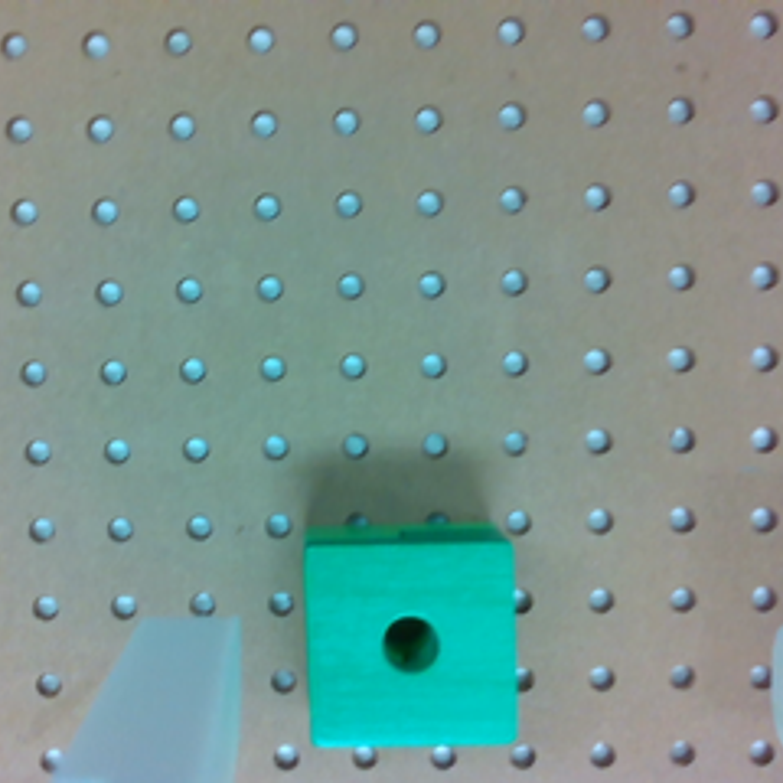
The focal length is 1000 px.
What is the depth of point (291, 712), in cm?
32.4
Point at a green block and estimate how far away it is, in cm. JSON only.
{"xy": [409, 601], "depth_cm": 28.8}
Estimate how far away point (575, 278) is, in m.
0.310
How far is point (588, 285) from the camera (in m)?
0.310
